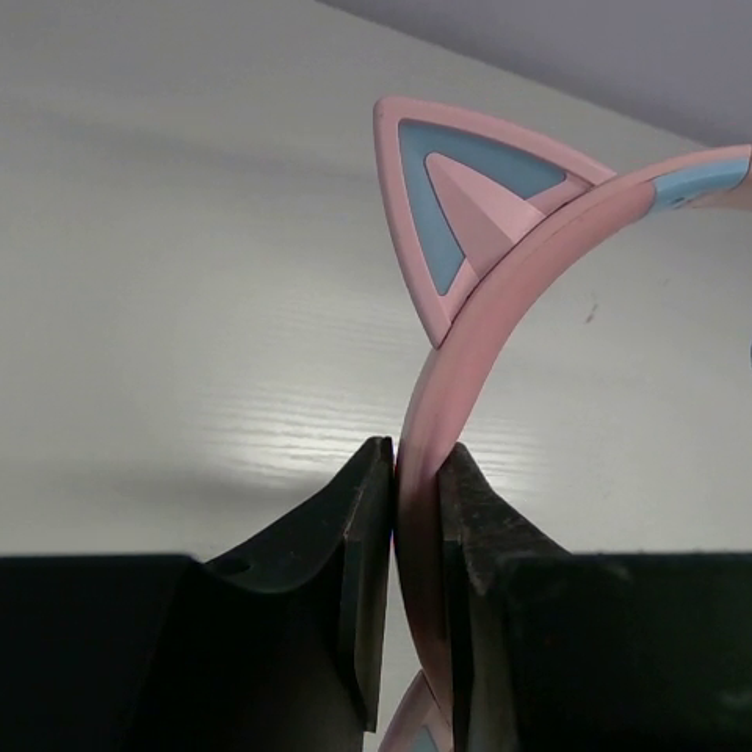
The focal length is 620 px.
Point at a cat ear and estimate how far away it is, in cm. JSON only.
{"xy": [469, 179], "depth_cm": 12.8}
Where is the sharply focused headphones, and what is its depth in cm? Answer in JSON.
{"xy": [492, 204], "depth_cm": 12.8}
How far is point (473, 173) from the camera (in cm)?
12.8
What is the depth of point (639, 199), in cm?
12.9
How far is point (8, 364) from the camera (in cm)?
27.8
